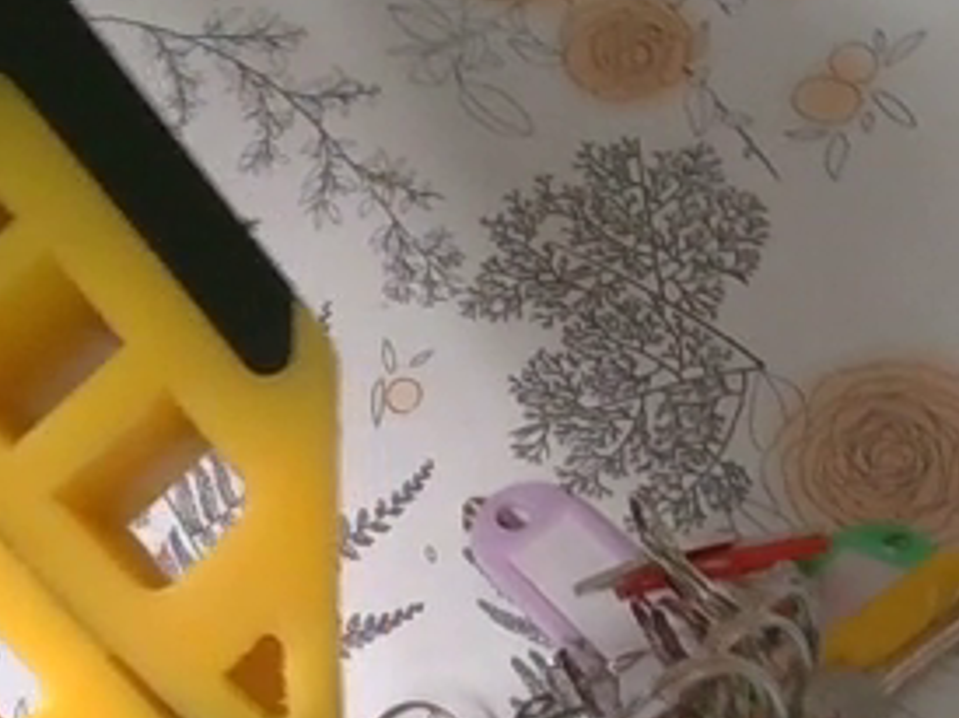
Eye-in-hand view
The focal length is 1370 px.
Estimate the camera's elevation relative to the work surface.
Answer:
24.0 cm
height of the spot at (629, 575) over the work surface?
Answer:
0.0 cm
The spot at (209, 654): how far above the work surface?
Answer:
15.5 cm
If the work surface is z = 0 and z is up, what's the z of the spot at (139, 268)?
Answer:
17.1 cm
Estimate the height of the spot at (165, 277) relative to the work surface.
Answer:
17.0 cm
